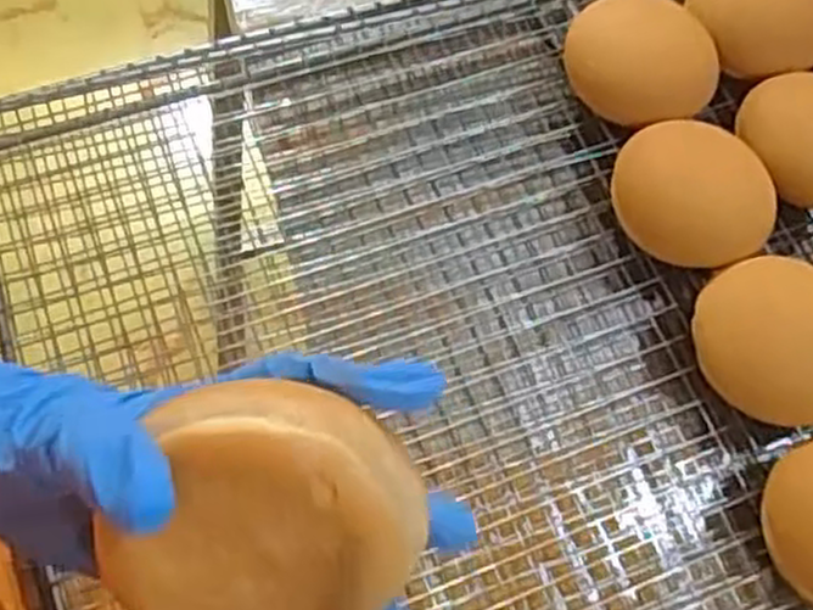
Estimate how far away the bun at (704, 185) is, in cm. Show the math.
Opposite edges: (611, 194), (776, 194)
Real size ≈ 10.4 cm
Size in pixels = 776 − 611 = 165 px
Focal length ≈ 960 px
Distance from the camera = focal length × real size / size in pixels = 960 × 10.4 / 165 = 60.5 cm
